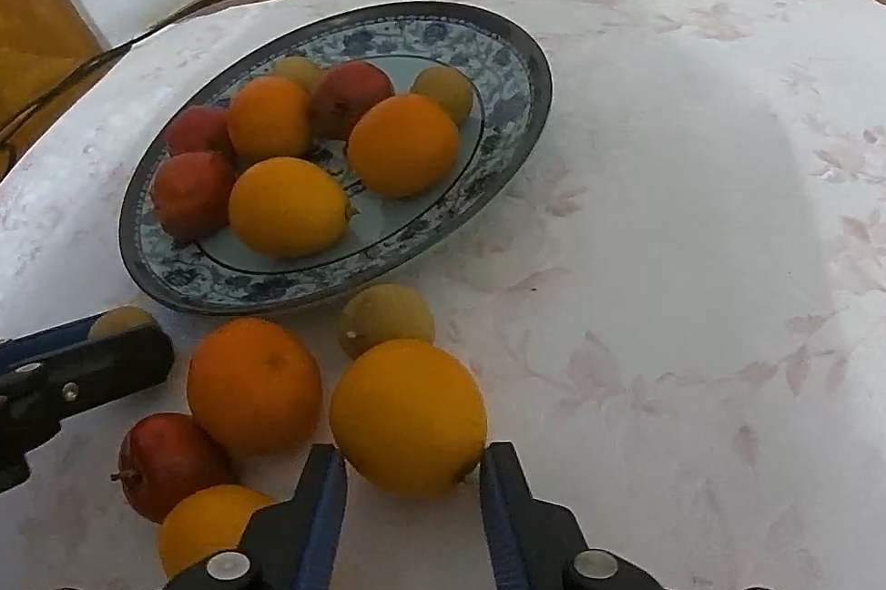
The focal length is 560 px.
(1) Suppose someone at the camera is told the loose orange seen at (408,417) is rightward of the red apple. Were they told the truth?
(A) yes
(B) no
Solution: A
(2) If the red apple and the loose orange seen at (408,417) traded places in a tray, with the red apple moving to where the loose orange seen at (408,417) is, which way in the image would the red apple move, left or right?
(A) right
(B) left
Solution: A
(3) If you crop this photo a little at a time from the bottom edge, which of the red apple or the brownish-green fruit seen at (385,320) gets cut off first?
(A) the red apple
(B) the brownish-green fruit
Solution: A
